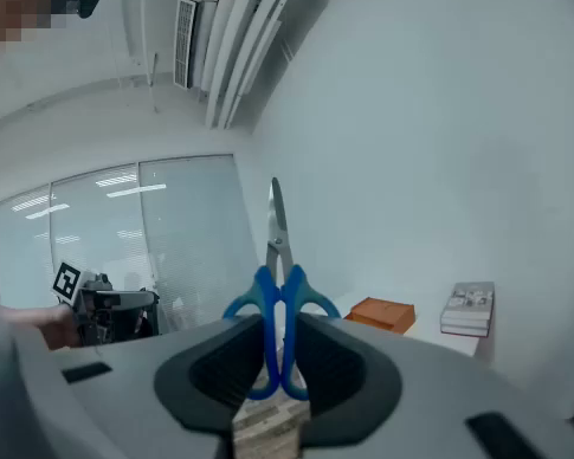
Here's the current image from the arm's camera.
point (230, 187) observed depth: 1872 mm
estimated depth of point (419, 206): 693 mm
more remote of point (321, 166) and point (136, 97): point (136, 97)
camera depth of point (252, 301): 109 mm
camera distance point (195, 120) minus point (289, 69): 612 mm
